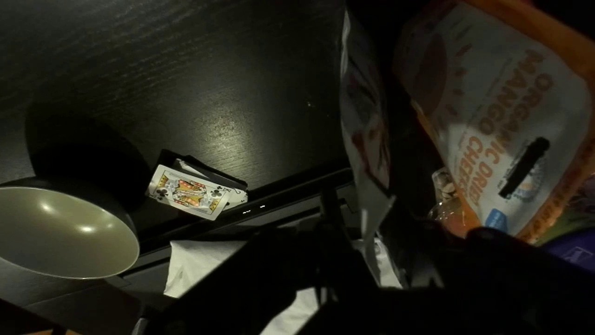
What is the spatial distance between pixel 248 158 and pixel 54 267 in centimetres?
27.3

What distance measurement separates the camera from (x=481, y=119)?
7.80 inches

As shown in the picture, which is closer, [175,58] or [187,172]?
[175,58]

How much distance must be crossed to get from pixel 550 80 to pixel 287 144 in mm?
241

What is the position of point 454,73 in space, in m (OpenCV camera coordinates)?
(0.098, -0.061, 0.217)

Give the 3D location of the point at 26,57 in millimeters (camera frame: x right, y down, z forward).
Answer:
(-228, -93, 283)

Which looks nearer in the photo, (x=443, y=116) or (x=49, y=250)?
(x=443, y=116)

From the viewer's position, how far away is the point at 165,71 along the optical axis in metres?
0.296

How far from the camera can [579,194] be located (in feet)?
1.014

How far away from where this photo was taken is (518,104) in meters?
0.175

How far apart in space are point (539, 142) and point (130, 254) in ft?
1.352

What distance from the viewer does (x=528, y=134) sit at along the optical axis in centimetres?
17.1

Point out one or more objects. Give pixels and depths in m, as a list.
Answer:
- mango pouch (502, 102): 0.184 m

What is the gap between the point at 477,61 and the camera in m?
0.200

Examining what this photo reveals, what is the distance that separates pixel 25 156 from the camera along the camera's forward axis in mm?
358

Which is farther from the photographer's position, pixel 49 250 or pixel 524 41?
pixel 49 250

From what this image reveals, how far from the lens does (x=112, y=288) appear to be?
0.561 metres
